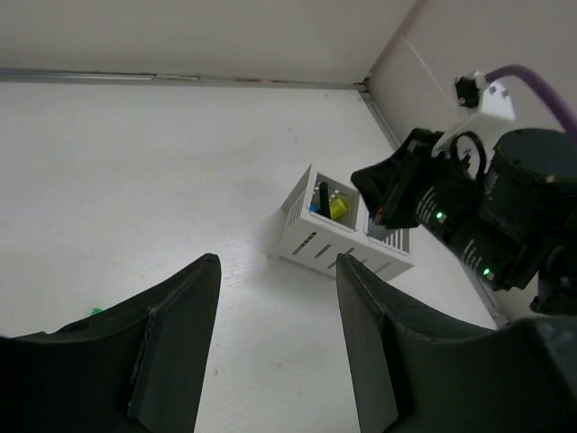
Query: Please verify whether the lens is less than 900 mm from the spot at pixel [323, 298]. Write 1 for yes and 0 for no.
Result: 1
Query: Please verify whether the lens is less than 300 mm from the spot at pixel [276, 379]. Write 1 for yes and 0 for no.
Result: 0
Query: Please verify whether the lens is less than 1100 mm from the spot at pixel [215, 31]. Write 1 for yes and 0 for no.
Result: 1
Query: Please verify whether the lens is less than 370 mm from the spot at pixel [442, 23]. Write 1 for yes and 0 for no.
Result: 0
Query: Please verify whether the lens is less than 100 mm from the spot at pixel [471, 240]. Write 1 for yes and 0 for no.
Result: 0
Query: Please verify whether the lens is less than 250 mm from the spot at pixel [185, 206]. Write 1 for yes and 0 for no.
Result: 0
